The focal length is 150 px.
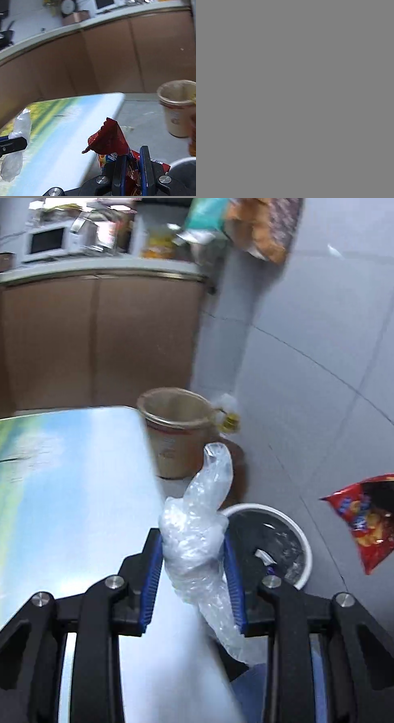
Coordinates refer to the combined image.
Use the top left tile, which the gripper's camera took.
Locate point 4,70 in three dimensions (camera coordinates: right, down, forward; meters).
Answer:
(-0.551, -0.167, 0.757)

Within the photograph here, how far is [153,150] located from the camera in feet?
2.663

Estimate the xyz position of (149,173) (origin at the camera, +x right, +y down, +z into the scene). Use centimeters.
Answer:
(2.9, 4.4, 7.8)

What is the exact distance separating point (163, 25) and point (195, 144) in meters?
0.790

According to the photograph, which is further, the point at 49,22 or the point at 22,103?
the point at 49,22

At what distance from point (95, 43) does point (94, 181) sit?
1.294 m

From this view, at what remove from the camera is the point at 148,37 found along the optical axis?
0.999 meters

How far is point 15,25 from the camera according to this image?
127.5 cm

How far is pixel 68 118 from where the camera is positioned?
0.513 m

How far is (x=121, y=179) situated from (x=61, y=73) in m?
1.107

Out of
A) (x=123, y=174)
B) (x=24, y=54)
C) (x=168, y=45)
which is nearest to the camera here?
(x=123, y=174)

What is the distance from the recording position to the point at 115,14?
3.371 feet

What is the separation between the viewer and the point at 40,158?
375 mm

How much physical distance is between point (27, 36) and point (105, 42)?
867 millimetres

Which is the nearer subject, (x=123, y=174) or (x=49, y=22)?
(x=123, y=174)

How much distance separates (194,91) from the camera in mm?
786

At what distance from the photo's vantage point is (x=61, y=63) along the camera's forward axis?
111.8cm
